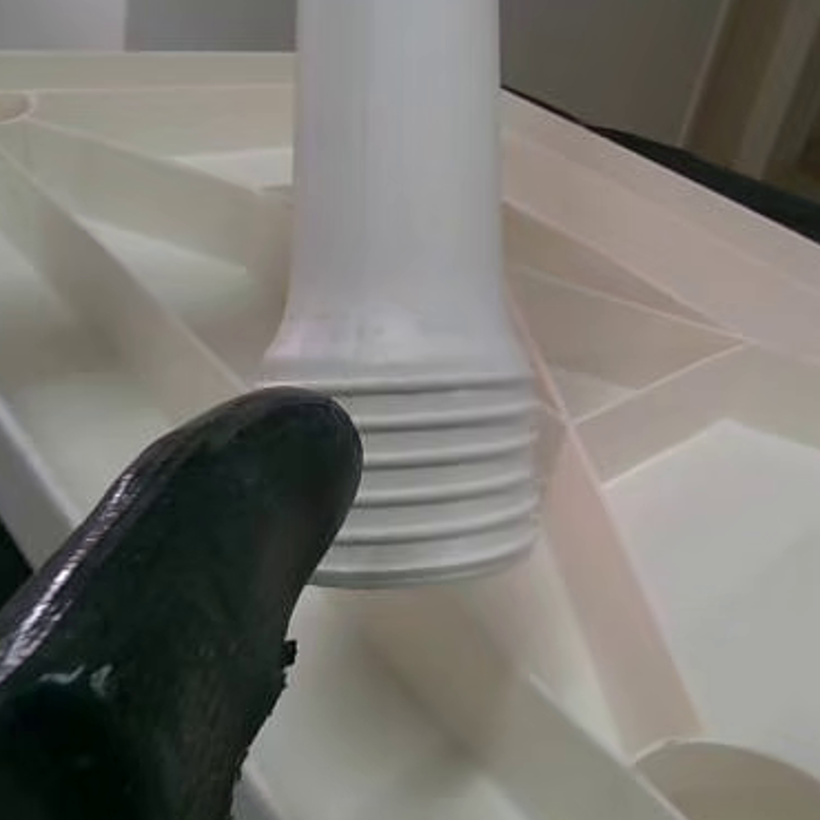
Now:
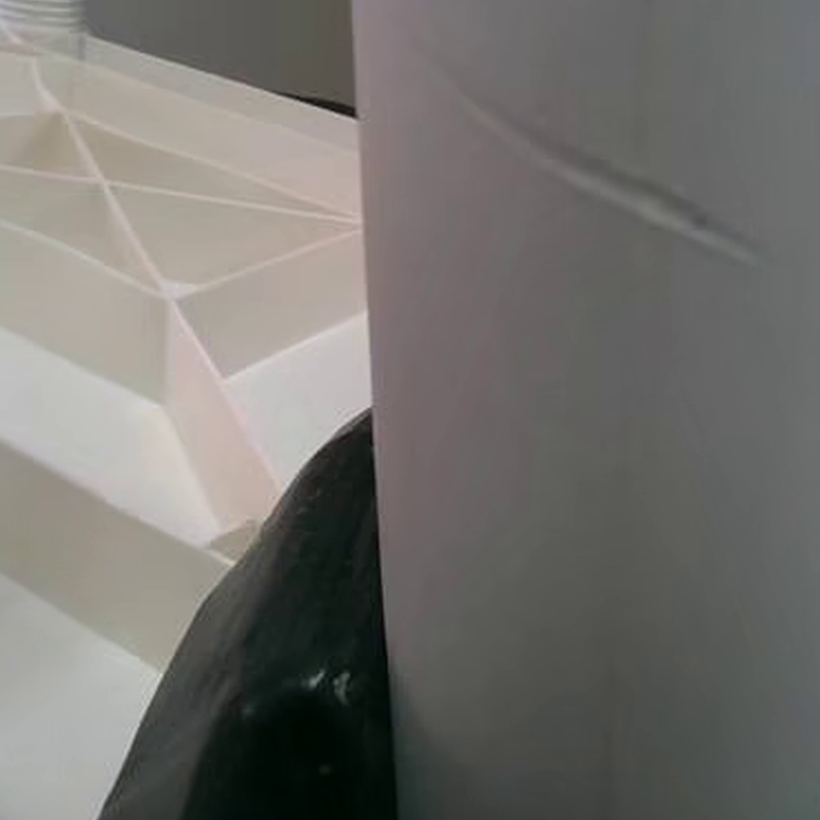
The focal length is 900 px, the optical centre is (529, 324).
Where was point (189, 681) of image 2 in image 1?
on the gripper
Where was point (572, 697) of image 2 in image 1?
out of view
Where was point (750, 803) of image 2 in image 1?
out of view
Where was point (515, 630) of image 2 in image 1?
out of view
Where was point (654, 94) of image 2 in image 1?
out of view
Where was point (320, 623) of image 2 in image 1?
on the gripper
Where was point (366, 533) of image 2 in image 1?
on the gripper
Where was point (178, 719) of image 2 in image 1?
on the gripper
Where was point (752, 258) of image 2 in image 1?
out of view
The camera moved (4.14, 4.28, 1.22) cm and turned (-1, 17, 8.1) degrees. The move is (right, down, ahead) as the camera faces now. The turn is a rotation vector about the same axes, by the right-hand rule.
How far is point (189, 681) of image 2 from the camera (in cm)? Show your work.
In image 1: it moves with the camera, so can't triangulate
Depth by eye ~ 5.9 cm
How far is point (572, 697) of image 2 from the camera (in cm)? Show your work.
In image 1: out of view, so can't triangulate
Depth by eye ~ 5.5 cm
